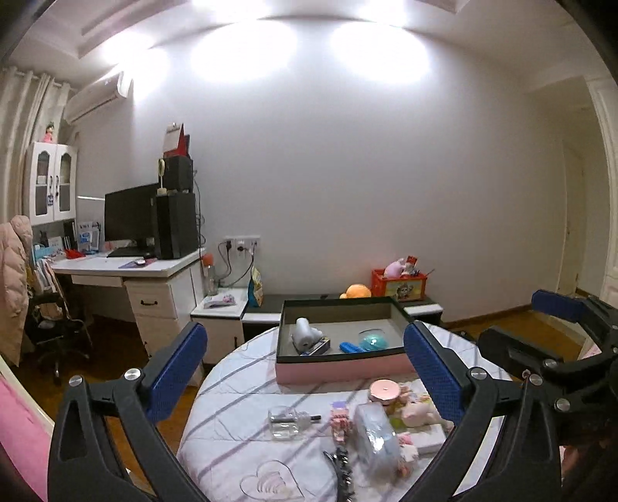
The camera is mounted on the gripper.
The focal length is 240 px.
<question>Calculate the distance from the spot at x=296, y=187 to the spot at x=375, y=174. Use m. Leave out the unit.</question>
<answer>0.52</answer>
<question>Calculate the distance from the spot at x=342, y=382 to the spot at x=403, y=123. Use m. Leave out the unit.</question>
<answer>1.63</answer>
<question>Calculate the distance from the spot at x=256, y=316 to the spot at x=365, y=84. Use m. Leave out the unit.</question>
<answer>1.67</answer>
